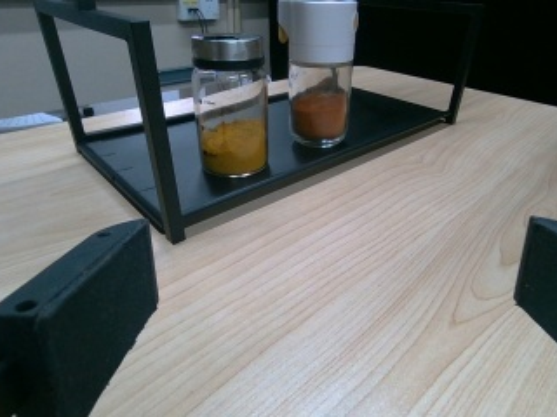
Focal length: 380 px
* **the rack @ (152, 131) distance to camera:** 22.9 cm
* **point (20, 86) depth value:** 132.8 cm
* **lens-to-point (296, 56) distance:** 37.4 cm
